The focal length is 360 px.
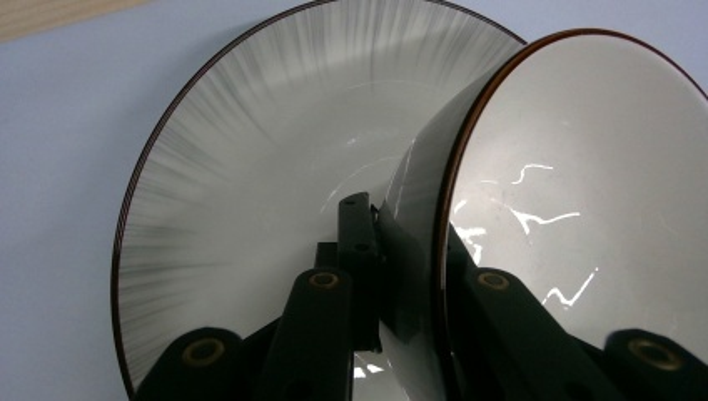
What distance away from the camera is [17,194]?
112 mm

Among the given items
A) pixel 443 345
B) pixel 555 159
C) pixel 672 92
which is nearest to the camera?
pixel 443 345

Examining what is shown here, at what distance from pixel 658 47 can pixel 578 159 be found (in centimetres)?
16.2

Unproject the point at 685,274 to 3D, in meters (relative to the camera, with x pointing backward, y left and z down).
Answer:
(-0.117, -0.108, 0.024)

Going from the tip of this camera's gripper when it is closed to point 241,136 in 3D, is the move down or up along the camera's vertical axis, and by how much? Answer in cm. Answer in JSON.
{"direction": "up", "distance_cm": 2.8}

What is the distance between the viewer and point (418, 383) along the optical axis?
74 millimetres

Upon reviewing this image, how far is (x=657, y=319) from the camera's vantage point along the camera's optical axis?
0.405 feet

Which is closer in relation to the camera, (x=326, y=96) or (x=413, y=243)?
(x=413, y=243)

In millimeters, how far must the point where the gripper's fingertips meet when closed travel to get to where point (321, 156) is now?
38

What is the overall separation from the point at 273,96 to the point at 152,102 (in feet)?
0.144

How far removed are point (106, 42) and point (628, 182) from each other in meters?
0.184

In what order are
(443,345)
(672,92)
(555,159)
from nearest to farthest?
(443,345) < (672,92) < (555,159)

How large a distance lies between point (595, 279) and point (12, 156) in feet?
0.668

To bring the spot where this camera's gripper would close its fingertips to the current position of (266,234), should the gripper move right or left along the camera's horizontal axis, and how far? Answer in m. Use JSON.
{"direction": "left", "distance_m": 0.040}

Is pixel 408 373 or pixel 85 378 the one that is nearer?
pixel 408 373

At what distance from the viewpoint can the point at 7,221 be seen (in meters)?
0.110

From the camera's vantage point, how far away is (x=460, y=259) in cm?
7.6

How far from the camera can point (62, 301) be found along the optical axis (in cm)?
11.2

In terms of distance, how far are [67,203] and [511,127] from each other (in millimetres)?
142

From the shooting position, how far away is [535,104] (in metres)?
0.102

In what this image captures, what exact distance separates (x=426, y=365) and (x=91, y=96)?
132mm

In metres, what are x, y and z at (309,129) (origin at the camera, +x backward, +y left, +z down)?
(-0.131, 0.016, -0.026)

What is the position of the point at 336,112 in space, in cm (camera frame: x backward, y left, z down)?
(-13.5, 0.7, -3.3)

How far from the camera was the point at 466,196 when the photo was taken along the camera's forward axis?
12.7 centimetres

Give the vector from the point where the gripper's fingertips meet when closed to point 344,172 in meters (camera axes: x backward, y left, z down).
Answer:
(-0.023, 0.013, -0.018)

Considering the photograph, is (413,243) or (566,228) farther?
(566,228)

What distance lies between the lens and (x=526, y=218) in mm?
133
